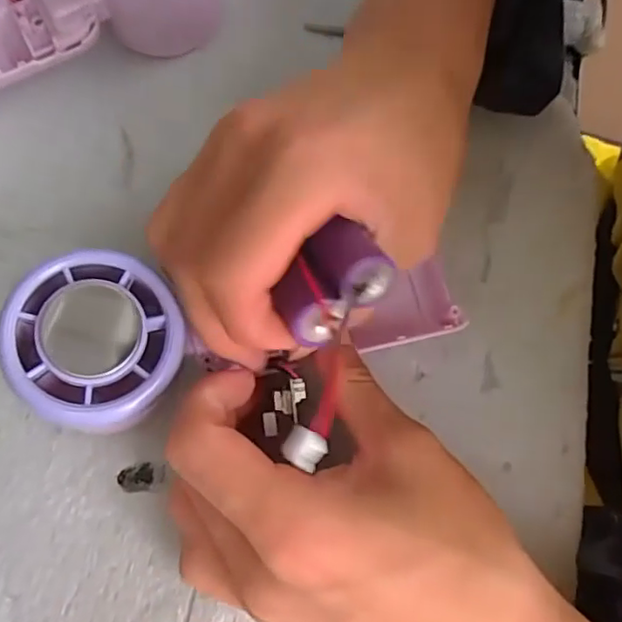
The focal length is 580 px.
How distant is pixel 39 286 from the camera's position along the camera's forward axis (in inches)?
6.94

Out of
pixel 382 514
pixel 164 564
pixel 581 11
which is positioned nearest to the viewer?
pixel 382 514

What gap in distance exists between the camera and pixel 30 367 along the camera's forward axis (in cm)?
16.9

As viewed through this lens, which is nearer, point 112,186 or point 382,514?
point 382,514

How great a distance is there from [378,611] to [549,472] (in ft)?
0.344

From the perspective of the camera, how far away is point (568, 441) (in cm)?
23.8

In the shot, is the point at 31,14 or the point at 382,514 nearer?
the point at 382,514

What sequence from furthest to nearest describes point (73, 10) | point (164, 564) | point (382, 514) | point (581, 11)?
point (581, 11) → point (73, 10) → point (164, 564) → point (382, 514)

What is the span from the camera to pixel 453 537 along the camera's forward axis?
16.8 cm

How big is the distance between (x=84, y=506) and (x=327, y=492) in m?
0.103

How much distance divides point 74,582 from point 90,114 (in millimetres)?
195

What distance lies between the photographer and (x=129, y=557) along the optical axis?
20.9 centimetres

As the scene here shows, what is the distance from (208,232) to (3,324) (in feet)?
0.231

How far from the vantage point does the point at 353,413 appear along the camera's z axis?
0.190 metres

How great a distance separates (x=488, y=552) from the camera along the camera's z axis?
16.8 cm

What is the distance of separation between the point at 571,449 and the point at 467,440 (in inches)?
1.64

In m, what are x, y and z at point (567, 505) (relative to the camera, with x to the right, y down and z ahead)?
(0.097, 0.074, 0.231)

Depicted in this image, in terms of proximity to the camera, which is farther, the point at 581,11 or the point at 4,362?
the point at 581,11

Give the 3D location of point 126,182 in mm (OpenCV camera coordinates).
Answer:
(-82, -57, 251)

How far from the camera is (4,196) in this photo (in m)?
0.241

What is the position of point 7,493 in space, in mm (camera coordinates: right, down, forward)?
(-112, 67, 210)

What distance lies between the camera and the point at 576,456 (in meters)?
0.237

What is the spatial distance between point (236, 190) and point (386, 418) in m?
0.087
